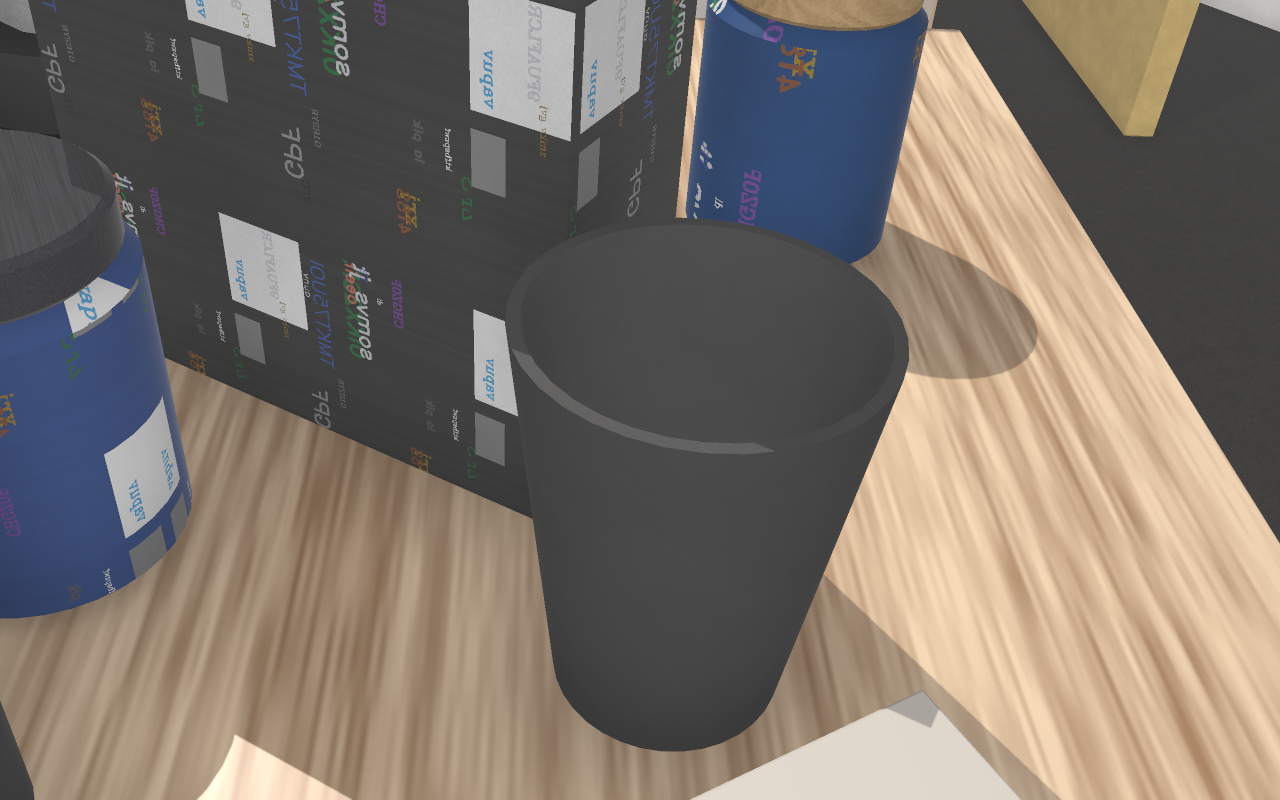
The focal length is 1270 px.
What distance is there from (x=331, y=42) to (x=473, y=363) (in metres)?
0.088

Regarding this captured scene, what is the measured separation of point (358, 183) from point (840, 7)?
0.571 feet

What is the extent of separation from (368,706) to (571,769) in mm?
52

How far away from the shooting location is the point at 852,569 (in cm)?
35.6

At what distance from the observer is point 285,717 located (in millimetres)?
304

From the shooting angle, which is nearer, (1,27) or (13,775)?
(13,775)

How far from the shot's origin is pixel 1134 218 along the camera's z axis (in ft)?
7.925

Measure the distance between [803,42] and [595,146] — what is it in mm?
145

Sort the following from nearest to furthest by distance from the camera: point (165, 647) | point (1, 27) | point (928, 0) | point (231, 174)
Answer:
point (165, 647)
point (231, 174)
point (1, 27)
point (928, 0)

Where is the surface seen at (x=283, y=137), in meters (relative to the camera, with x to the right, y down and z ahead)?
(-0.092, -0.068, 0.327)

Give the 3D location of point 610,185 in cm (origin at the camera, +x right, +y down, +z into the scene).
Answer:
(-0.7, -5.2, 31.1)

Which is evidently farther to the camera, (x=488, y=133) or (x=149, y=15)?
(x=149, y=15)

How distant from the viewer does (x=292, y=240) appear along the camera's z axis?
0.347m

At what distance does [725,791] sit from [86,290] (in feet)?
0.587

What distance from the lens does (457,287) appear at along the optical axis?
326 millimetres

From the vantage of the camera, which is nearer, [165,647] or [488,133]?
[488,133]

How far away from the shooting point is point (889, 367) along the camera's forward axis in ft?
0.847

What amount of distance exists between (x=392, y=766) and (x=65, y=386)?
0.372 ft

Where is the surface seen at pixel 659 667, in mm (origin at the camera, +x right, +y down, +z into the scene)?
(4, 59, 279)

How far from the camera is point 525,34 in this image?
274 mm

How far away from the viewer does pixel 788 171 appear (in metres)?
0.440

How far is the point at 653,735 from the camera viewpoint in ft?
0.982

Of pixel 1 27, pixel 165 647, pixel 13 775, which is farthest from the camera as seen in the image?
pixel 1 27
